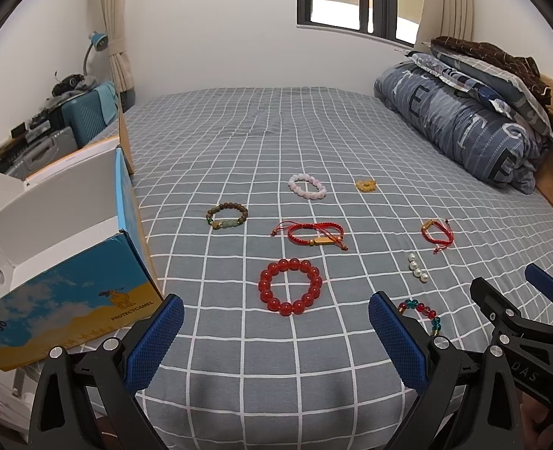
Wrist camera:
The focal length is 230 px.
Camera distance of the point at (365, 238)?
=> 31.3 centimetres
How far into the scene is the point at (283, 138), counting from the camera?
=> 65.1 centimetres
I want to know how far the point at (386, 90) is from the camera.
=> 96.0 centimetres
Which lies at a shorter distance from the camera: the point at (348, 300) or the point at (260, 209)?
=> The point at (348, 300)
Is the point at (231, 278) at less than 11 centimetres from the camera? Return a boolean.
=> False
